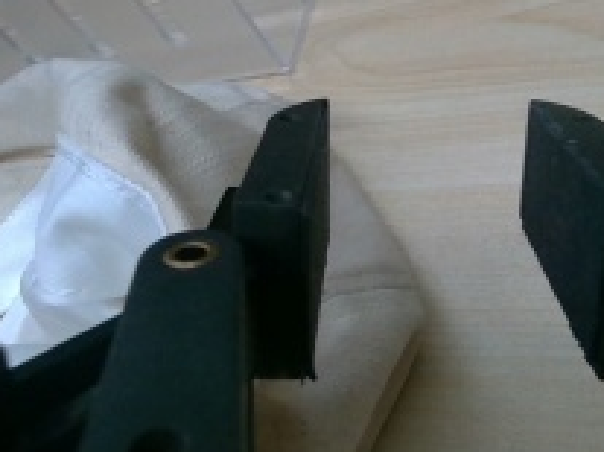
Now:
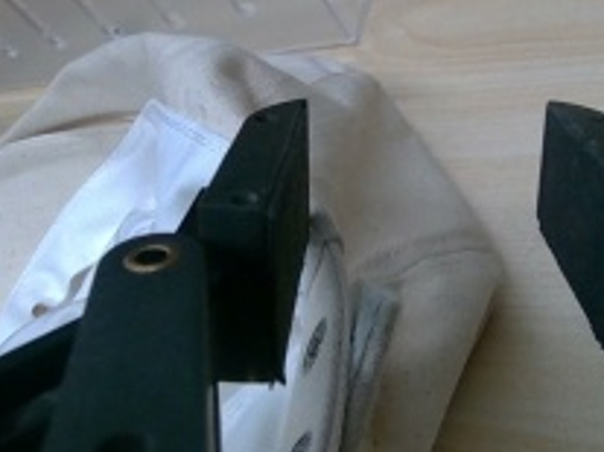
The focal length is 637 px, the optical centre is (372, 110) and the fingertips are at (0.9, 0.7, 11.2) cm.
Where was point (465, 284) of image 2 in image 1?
[377, 324]
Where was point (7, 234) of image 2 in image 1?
out of view
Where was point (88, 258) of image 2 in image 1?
[2, 303]
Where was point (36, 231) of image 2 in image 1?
out of view
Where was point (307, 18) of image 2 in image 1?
[240, 48]
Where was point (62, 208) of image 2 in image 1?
out of view
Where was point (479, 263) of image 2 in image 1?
[397, 302]
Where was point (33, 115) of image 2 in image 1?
out of view
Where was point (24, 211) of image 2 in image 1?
out of view
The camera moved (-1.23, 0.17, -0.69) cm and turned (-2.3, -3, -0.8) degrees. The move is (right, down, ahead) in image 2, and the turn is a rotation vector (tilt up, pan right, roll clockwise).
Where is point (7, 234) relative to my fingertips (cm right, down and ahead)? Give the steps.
In image 1: out of view, so can't triangulate
Depth ≈ 24.4 cm
Right of the camera = (x − centre x) × depth / focal length = (7 − 372) × 24.4 / 637 = -14.0 cm
Down from the camera = (y − centre y) × depth / focal length = (234 − 110) × 24.4 / 637 = 4.7 cm
From the fingertips = (right, down, depth) − fingertips = (-14.0, 4.7, 24.4) − (0.9, 0.7, 11.2) = (-14.9, 4.0, 13.2) cm
Between the fingers? no
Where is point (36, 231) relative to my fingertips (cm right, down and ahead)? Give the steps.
In image 1: out of view, so can't triangulate
Depth ≈ 24.1 cm
Right of the camera ≈ -12.8 cm
Down from the camera ≈ 4.7 cm
From the fingertips = (right, down, depth) − fingertips = (-12.8, 4.7, 24.1) − (0.9, 0.7, 11.2) = (-13.7, 4.0, 12.9) cm
Between the fingers? no
